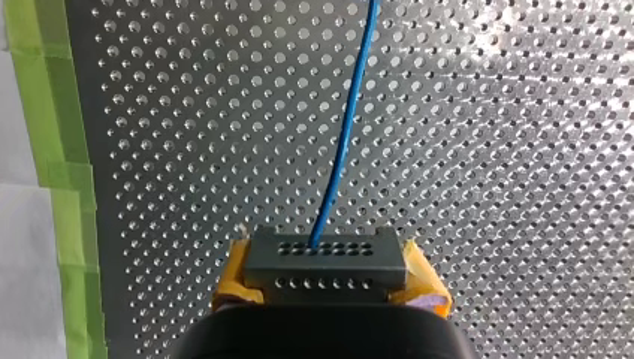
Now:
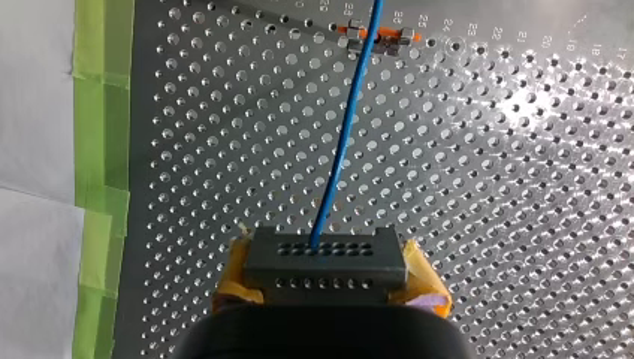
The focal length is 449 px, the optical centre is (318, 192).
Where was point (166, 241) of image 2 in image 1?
[137, 209]
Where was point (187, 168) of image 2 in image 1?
[145, 131]
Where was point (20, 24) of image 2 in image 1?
out of view
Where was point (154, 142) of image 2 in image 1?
[107, 110]
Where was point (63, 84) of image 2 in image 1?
[4, 61]
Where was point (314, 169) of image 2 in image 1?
[273, 115]
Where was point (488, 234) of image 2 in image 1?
[450, 155]
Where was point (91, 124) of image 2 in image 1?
[40, 101]
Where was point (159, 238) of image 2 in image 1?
[129, 207]
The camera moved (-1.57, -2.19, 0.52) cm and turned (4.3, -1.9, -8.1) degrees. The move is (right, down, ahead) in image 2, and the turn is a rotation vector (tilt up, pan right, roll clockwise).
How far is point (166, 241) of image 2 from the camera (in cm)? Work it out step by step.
Same point in image 1: (137, 209)
Lens distortion: small
Without the rotation = (137, 209) rotated by (-4.3, 1.9, 8.1) degrees = (151, 218)
Shift in y = 218 - 241 = -23 px
Pixels from centre = 218 - 192 = 26 px
Depth = (focal length · move down - pixels from centre · move ahead) / shift = (449 · (-2.19) - 26 · 0.52) / (-23) = (-983.31 - 13.52) / (-23) = -996.83 / (-23) = 43.3 cm
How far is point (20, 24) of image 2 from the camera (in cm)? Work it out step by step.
Same point in image 1: out of view, so can't triangulate
Estimated depth ≈ 38.0 cm
